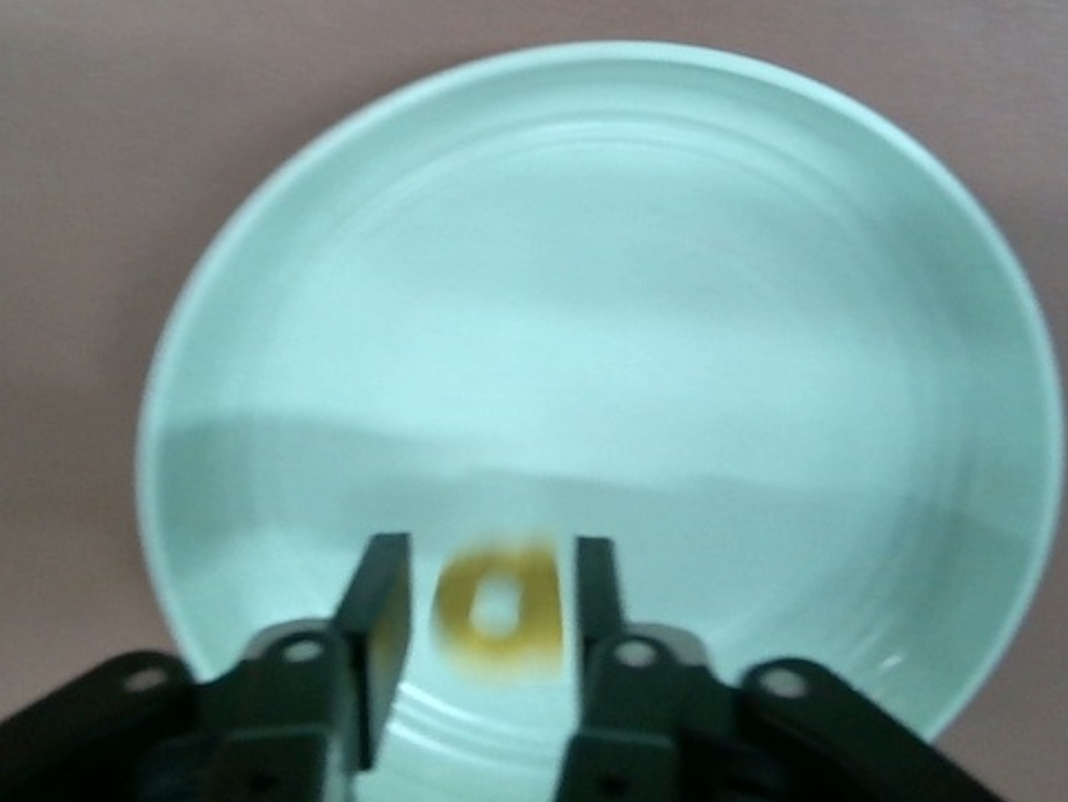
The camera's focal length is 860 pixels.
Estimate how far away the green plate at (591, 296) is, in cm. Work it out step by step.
Physical size ≈ 19.2 cm
Opposite edges: (135, 495), (1048, 340)
Apparent size = √((1048 − 135)² + (495 − 340)²) = 926 px
Depth = focal length × physical size / apparent size = 860 × 19.2 / 926 = 17.8 cm
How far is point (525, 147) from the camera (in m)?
0.183
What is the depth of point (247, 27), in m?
0.181
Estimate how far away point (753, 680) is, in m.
0.110
